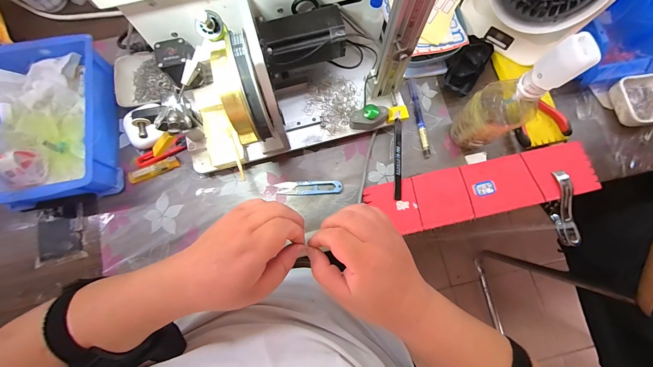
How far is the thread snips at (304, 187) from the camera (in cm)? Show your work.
Opposite edges: (274, 186), (343, 185)
Real size parallel to the image plane: about 10.9 cm
Apparent size = sqrt((343 - 274)^2 + (186 - 185)^2) = 69 px
Focal length: about 290 px
Distance from the camera = focal length * real size / apparent size = 290 * 10.9 / 69 = 45.8 cm
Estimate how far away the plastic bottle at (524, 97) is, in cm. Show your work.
Opposite edges: (451, 137), (600, 50)
Real size parallel to the image plane: about 21.9 cm
Apparent size = sqrt((600 - 451)^2 + (137 - 50)^2) = 173 px
Distance from the camera = focal length * real size / apparent size = 290 * 21.9 / 173 = 36.7 cm
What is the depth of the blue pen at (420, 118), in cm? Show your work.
Opposite edges: (410, 78), (427, 158)
Real size parallel to the image plane: about 13.7 cm
Apparent size = sqrt((427 - 410)^2 + (158 - 78)^2) = 82 px
Distance from the camera = focal length * real size / apparent size = 290 * 13.7 / 82 = 48.5 cm
